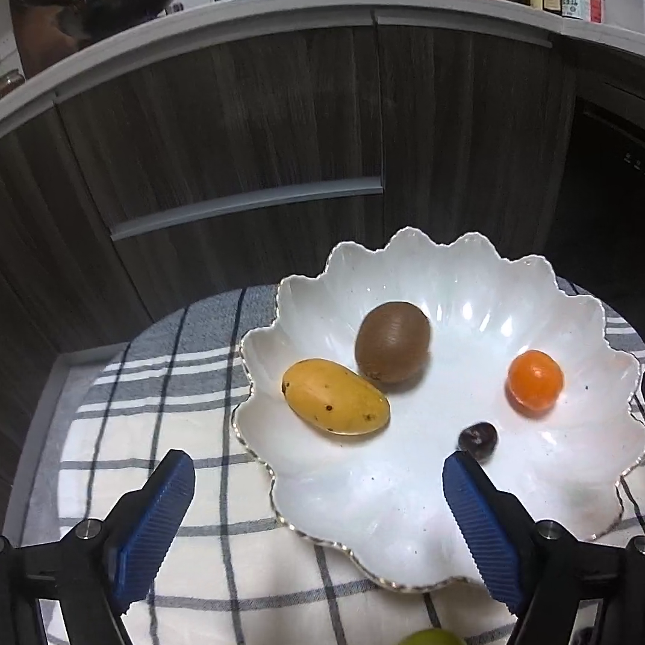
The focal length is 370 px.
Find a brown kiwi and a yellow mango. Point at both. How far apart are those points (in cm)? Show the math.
Brown kiwi: pixel (392, 342), depth ≈ 25.9 cm
Yellow mango: pixel (335, 396), depth ≈ 23.9 cm
Difference across the image ≈ 5.5 cm
Depth difference = 25.9 - 23.9 = 2.0 cm
Distance = √(difference across the image² + depth difference²) = √(5.5² + 2.0²) = 5.9 cm
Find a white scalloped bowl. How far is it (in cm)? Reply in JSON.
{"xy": [444, 574], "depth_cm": 15.6}
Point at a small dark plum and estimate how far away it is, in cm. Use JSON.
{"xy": [478, 433], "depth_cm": 22.0}
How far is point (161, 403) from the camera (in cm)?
30.7
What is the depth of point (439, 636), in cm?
14.5
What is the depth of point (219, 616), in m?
0.19
